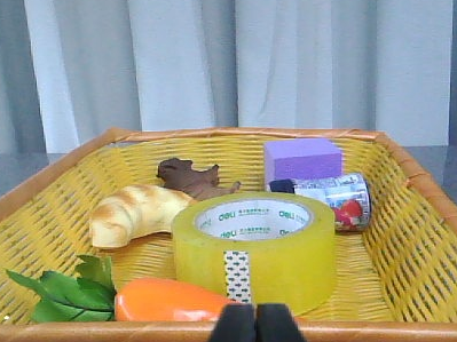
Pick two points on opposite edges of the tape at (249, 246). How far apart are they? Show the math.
Physical span ≈ 10.2 cm
Opposite edges: (174, 253), (335, 253)
Apparent span = 335 − 174 = 161 px
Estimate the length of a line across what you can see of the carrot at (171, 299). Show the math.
Physical span ≈ 6.0 cm
Opposite edges: (115, 299), (228, 299)
Apparent span = 228 − 115 = 113 px
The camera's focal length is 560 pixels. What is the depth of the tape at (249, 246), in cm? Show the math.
Depth = focal length × physical span ÷ apparent span = 560 × 10.2 ÷ 161 = 35.5 cm
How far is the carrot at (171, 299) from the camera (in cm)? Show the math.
Depth = focal length × physical span ÷ apparent span = 560 × 6.0 ÷ 113 = 29.7 cm
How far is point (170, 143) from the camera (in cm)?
56.3
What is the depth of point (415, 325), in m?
0.212
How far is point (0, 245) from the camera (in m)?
0.331
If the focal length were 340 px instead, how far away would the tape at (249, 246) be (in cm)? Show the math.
Depth = focal length × physical span ÷ apparent span = 340 × 10.2 ÷ 161 = 21.5 cm
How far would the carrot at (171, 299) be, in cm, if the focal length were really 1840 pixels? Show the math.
Depth = focal length × physical span ÷ apparent span = 1840 × 6.0 ÷ 113 = 97.7 cm
